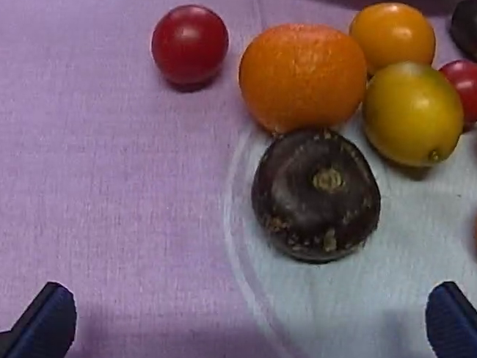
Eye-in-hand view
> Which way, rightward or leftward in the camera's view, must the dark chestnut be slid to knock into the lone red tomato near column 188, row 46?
Leftward.
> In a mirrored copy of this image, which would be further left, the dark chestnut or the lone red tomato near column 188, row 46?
The dark chestnut.
